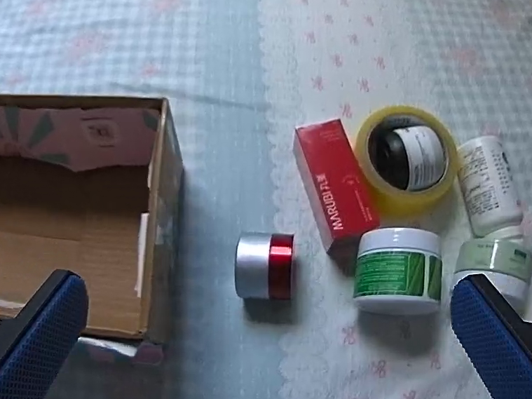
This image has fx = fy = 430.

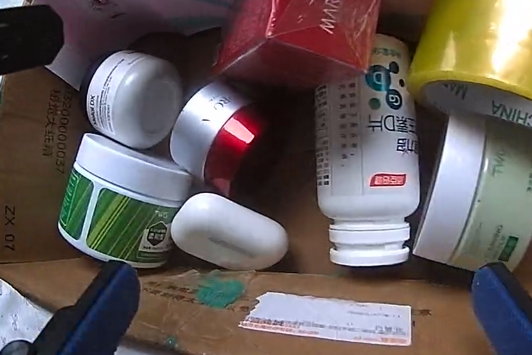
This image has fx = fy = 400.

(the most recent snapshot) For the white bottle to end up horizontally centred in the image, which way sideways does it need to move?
Left
